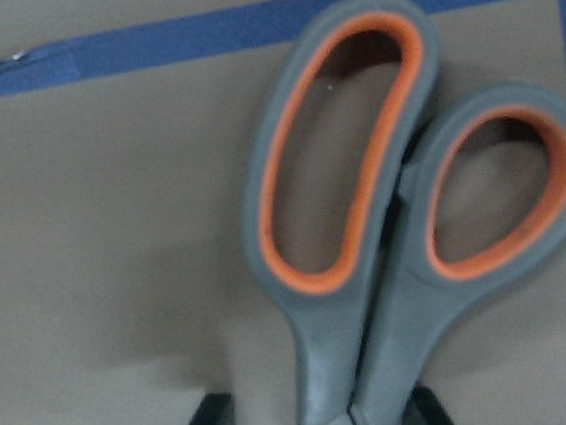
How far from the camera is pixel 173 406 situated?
6.05 inches

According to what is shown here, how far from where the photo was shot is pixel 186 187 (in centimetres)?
14.8

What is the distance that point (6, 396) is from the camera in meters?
0.15

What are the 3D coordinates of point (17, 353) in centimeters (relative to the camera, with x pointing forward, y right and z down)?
(14.9, -6.8, 3.6)

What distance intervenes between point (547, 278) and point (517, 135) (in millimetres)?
39

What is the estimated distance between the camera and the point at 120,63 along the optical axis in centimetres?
14.3

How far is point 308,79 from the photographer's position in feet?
0.46

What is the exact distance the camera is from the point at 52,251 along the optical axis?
147 millimetres

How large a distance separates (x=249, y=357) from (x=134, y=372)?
3.0cm

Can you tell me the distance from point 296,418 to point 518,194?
0.08 meters

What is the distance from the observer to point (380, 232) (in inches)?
5.69

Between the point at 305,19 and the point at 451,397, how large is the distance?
106 millimetres

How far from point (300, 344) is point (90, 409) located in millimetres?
58

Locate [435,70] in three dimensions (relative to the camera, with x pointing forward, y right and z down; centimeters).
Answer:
(13.8, 3.6, -3.3)

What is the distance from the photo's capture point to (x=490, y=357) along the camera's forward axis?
15.8 cm

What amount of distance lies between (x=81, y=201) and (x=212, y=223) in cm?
3.3

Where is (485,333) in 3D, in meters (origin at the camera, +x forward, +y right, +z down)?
(0.157, 0.054, 0.032)

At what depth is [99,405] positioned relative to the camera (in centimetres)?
15.2
